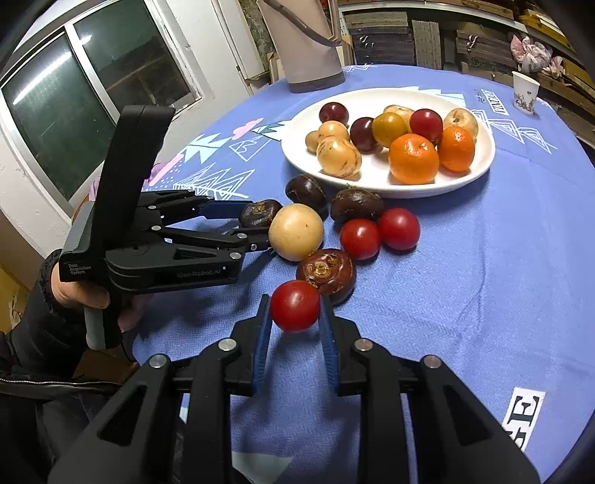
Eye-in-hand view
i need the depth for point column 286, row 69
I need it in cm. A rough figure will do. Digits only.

47

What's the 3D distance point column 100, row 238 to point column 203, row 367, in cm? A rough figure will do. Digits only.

10

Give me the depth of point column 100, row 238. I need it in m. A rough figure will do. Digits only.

0.10

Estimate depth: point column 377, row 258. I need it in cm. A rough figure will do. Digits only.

16

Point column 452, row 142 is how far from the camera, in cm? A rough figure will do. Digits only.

15

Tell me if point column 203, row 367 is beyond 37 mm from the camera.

Yes.

